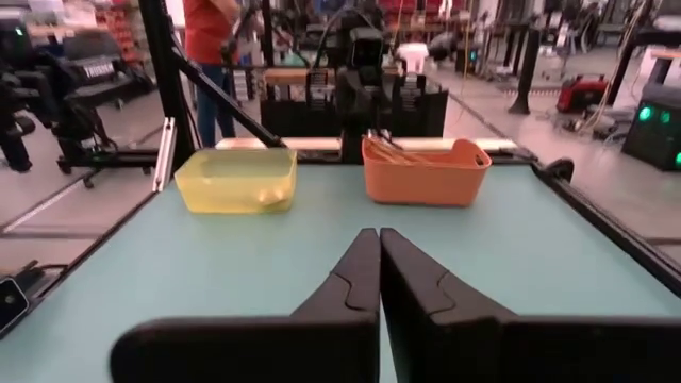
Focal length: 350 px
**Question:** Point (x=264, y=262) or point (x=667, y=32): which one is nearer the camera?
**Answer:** point (x=264, y=262)

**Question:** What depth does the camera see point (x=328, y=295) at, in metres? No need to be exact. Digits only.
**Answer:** 0.06

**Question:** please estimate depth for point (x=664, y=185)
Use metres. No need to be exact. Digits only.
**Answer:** 2.51

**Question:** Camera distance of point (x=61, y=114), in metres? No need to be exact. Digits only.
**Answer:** 0.71

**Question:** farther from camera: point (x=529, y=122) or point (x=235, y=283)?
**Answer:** point (x=529, y=122)

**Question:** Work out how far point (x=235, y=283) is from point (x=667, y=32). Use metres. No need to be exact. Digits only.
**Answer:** 4.16

